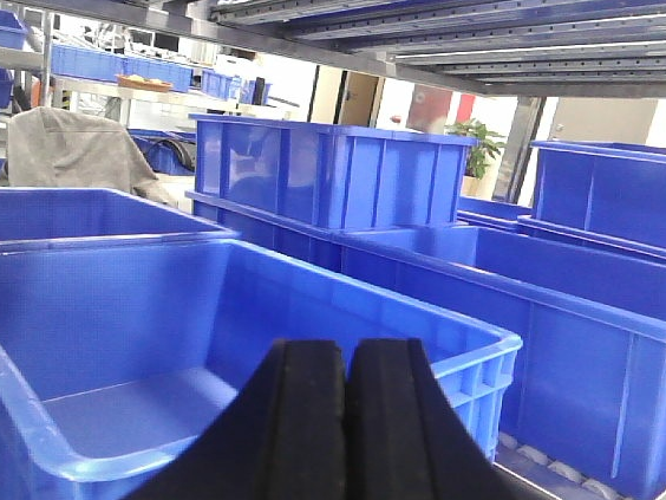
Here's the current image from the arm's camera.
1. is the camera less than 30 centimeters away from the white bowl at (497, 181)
I'd need a view that shows the white bowl, and this one doesn't.
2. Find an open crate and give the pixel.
(149, 356)
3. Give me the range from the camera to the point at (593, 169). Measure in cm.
101 centimeters
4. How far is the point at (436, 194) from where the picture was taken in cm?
98 centimeters
